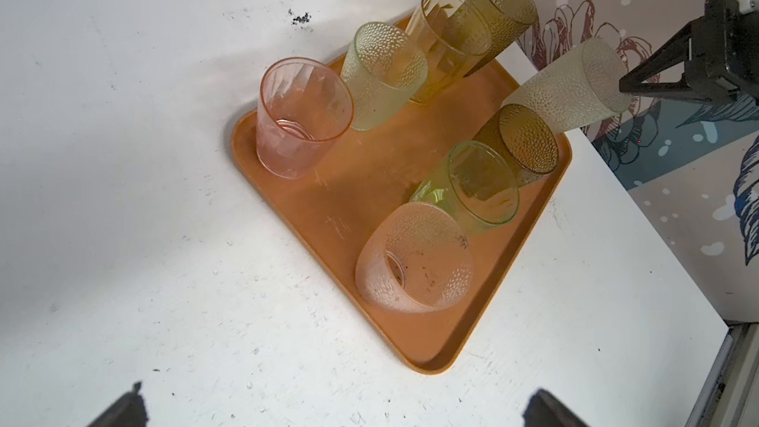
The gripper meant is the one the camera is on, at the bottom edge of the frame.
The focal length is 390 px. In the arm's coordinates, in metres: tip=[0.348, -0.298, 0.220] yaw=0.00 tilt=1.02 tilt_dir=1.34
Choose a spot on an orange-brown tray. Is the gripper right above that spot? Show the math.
Orange-brown tray: at (334, 206)
Where the gripper would land: (221, 418)
Error right in the picture ~ 0.079 m
Error up in the picture ~ 0.158 m
Picture right, in the arm's axes = (cos(yaw), sin(yaw)) = (cos(0.00), sin(0.00)) = (1.000, 0.000)
Picture up, in the arm's axes = (-sin(yaw), cos(yaw)) = (0.000, 1.000)
Move = error right * picture right + error up * picture up = 0.079 * (1.000, 0.000) + 0.158 * (0.000, 1.000) = (0.079, 0.158) m
Target = tip + move = (0.348, -0.298) + (0.079, 0.158) = (0.427, -0.140) m
Length of the move = sqrt(0.079**2 + 0.158**2) = 0.177 m
Lined up (within 0.02 m)? 0.177 >= 0.02, so no
